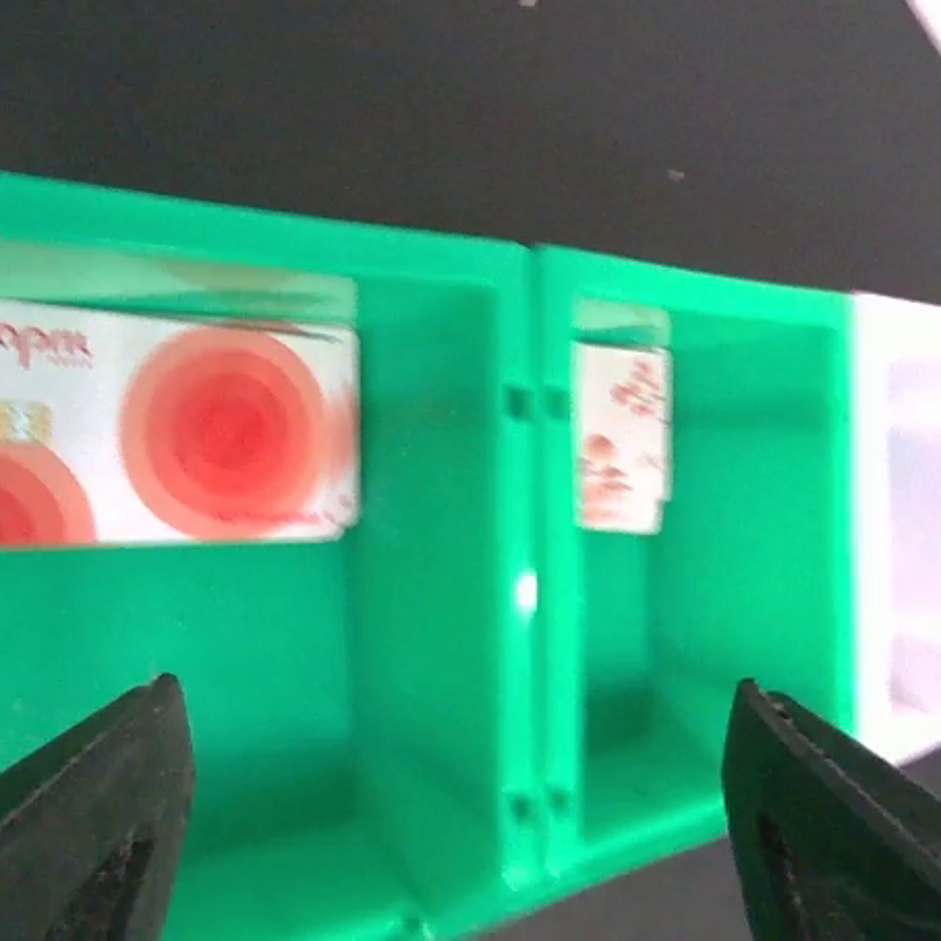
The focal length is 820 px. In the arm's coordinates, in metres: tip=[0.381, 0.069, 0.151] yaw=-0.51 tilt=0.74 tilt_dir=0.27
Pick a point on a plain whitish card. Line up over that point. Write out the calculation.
Plain whitish card: at (624, 382)
Where the gripper would land: (169, 596)
Gap right in the image ≈ 0.146 m
Gap up in the image ≈ 0.065 m
Image right, in the arm's axes = (cos(yaw), sin(yaw)) = (cos(-0.51), sin(-0.51)) = (0.873, -0.488)
Image up, in the arm's axes = (-sin(yaw), cos(yaw)) = (0.488, 0.873)
Move = gap right · image right + gap up · image up = 0.146 · (0.873, -0.488) + 0.065 · (0.488, 0.873) = (0.159, -0.015) m
New position = tip + move = (0.381, 0.069) + (0.159, -0.015) = (0.540, 0.054) m
Length of the move = √(0.159² + (-0.015)²) = 0.160 m
Lined up before moving (within 0.02 m)? 0.160 ≥ 0.02, so no
